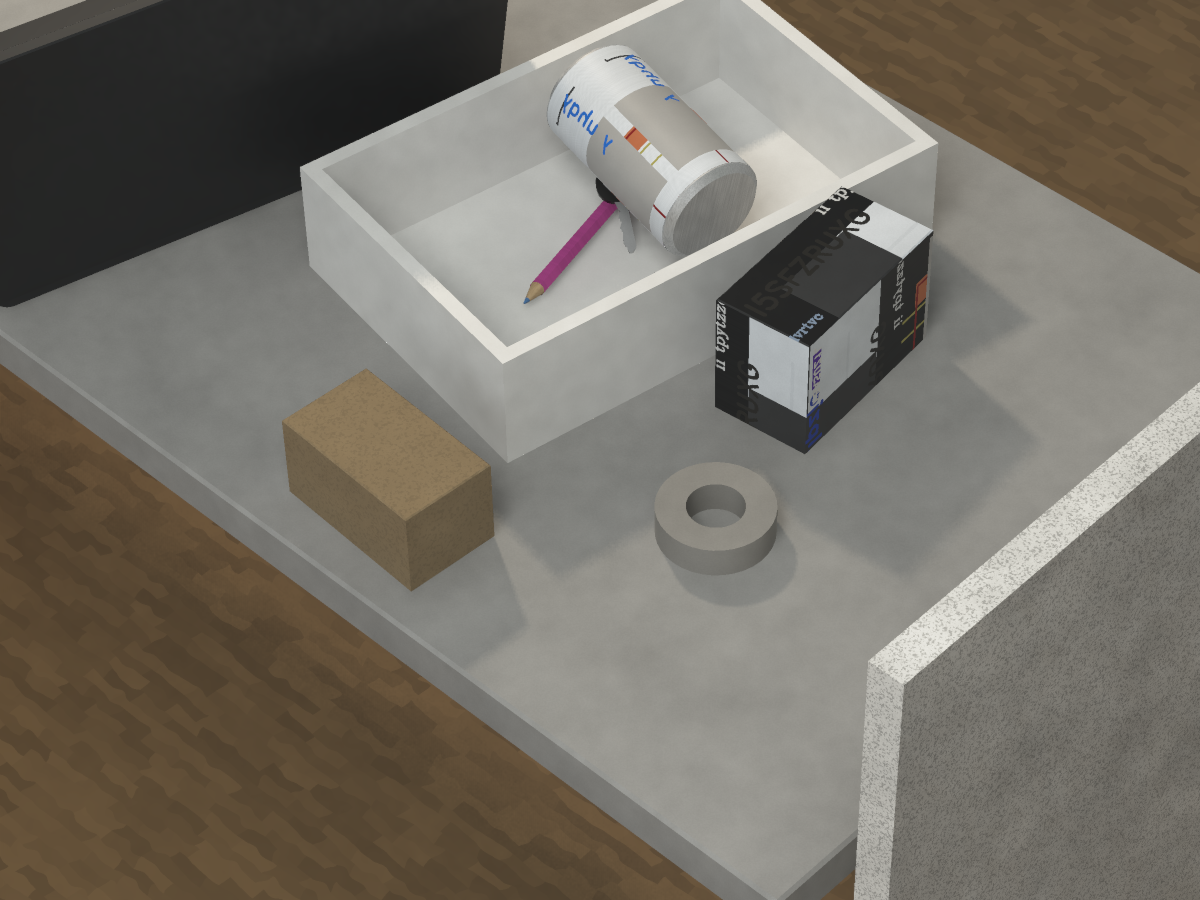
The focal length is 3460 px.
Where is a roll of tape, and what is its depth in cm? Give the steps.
Position in the image: (711, 542)
Edge pixels: (655, 518), (776, 518)
Apparent size = 776 - 655 = 121 px
Actual size ~ 6.4 cm
Distance from the camera = focal length * actual size / apparent size = 3460 * 6.4 / 121 = 183.0 cm
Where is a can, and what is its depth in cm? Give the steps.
Position in the image: (651, 149)
Edge pixels: (568, 67), (733, 232)
Apparent size = sqrt((733 - 568)**2 + (232 - 67)**2) = 233 px
Actual size ~ 13.4 cm
Distance from the camera = focal length * actual size / apparent size = 3460 * 13.4 / 233 = 199.0 cm
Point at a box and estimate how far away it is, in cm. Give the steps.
Position in the image: (822, 319)
Edge pixels: (725, 411), (918, 223)
Apparent size = sqrt((918 - 725)**2 + (411 - 223)**2) = 269 px
Actual size ~ 14.7 cm
Distance from the camera = focal length * actual size / apparent size = 3460 * 14.7 / 269 = 189.1 cm
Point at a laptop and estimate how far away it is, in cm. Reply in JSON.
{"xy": [201, 113], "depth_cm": 193.4}
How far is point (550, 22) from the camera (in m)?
2.155
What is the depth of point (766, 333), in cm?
184.3
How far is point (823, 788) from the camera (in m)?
1.720
